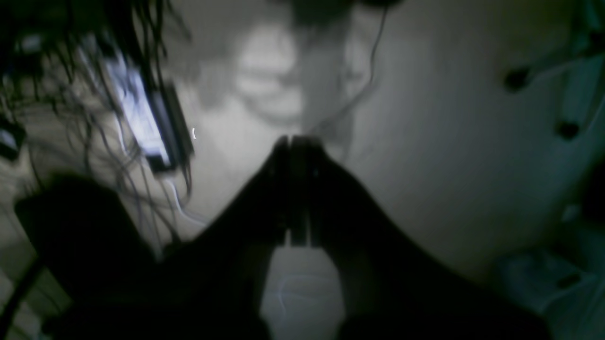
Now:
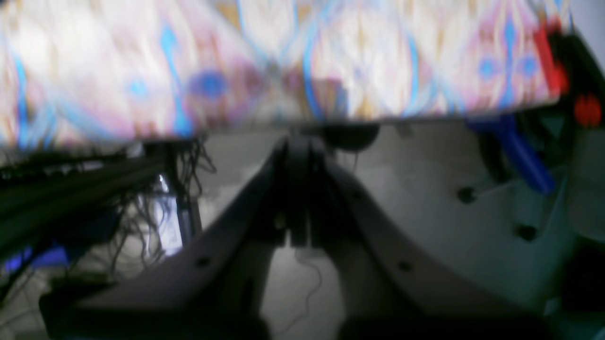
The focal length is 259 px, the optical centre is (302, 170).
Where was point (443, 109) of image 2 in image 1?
out of view
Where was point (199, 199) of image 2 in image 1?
[175, 82]
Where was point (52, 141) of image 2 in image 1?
out of view
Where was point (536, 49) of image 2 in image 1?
out of view
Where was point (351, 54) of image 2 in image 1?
out of view
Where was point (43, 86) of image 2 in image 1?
out of view
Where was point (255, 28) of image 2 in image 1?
out of view
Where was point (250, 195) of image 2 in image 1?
on the gripper
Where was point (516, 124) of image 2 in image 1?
out of view
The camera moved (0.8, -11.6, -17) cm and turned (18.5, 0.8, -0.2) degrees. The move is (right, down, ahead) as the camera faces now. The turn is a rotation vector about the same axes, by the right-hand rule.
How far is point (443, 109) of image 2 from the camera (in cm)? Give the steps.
Match in image 1: out of view, so can't triangulate
Depth by eye: about 20.4 cm
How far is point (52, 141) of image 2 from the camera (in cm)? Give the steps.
Match in image 1: out of view, so can't triangulate
Depth by eye: about 15.1 cm
